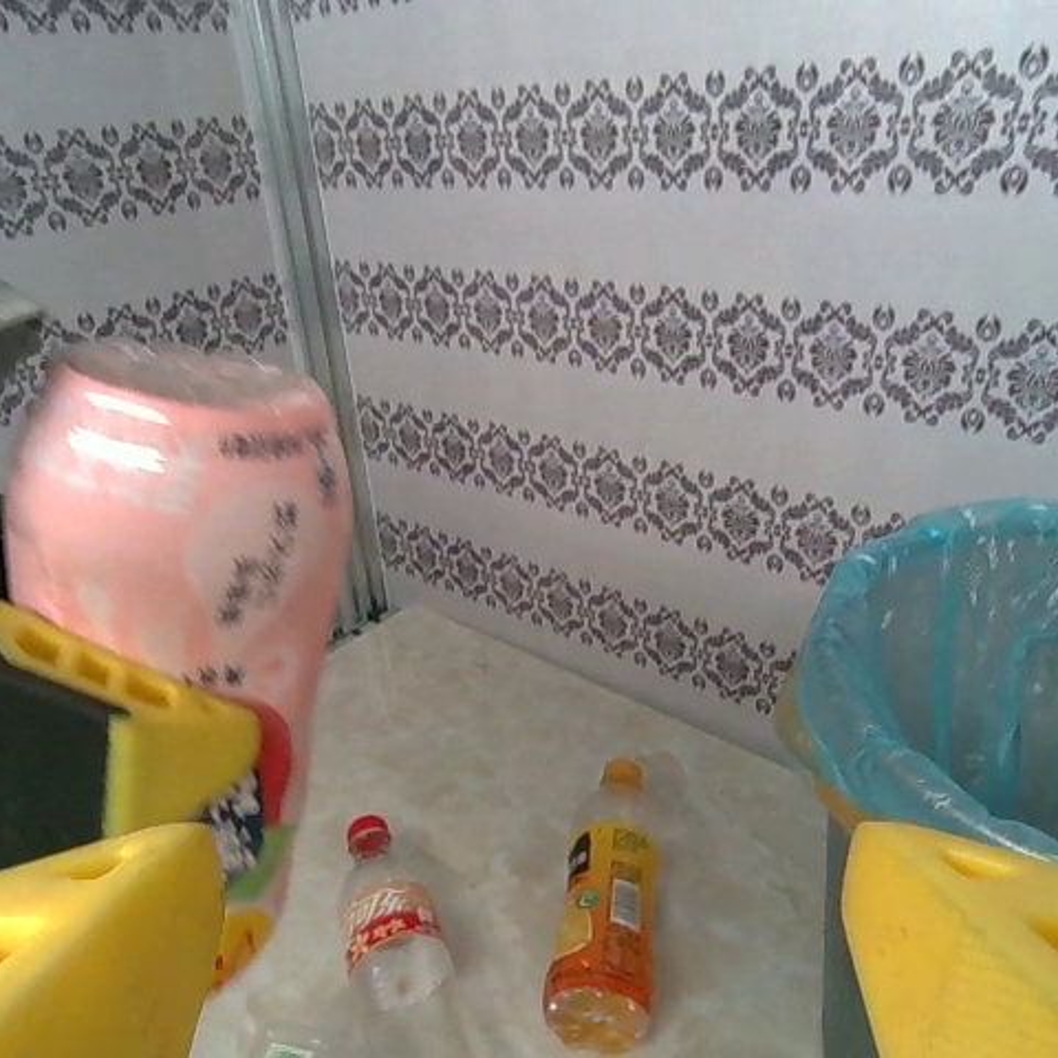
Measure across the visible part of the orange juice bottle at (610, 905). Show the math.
Real size ≈ 5.6 cm
Endpoints: (564, 899), (654, 911)
Apparent size = √((654 - 564)² + (911 - 899)²) = 91 px
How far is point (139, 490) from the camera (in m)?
0.17
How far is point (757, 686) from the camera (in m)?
0.71
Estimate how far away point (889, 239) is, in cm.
50.9
